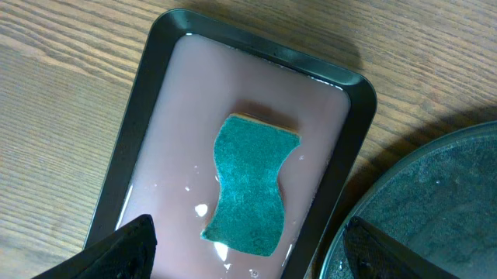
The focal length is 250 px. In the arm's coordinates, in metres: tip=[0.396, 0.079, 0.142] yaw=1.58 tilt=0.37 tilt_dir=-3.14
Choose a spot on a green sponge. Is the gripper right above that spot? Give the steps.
Green sponge: pixel (254, 144)
Going straight down, the gripper lands at: (248, 168)
Offset right in the picture: about 0.004 m
Offset up in the picture: about 0.020 m
Picture right, in the arm's axes = (cos(yaw), sin(yaw)) = (cos(1.58), sin(1.58)) = (-0.009, 1.000)
Picture up, in the arm's axes = (-sin(yaw), cos(yaw)) = (-1.000, -0.009)
Move = offset right * picture right + offset up * picture up = 0.004 * (-0.009, 1.000) + 0.020 * (-1.000, -0.009) = (-0.020, 0.004) m
New position = tip + move = (0.396, 0.079) + (-0.020, 0.004) = (0.376, 0.083) m
Length of the move = sqrt((-0.020)^2 + 0.004^2) = 0.02040 m
Lined up (within 0.02 m)? 0.02040 >= 0.02, so no
